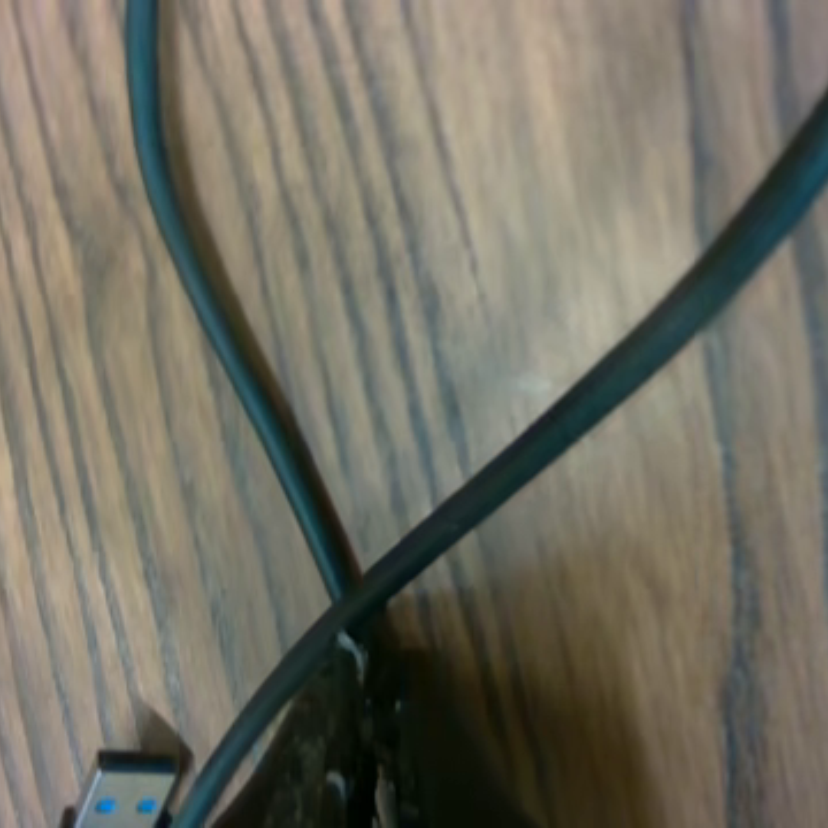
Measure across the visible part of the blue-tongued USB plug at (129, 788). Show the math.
Physical size ≈ 1.5 cm
Endpoints: (86, 788), (175, 788)
Size in the image = 175 − 86 = 89 px
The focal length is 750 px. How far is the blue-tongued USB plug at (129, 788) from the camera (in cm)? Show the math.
Depth = focal length × physical size / size in the image = 750 × 1.5 / 89 = 12.6 cm
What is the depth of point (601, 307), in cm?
8.7
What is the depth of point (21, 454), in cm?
12.6
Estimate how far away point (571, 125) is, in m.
0.086
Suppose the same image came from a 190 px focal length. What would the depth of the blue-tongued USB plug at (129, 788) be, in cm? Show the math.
Depth = focal length × physical size / size in the image = 190 × 1.5 / 89 = 3.2 cm
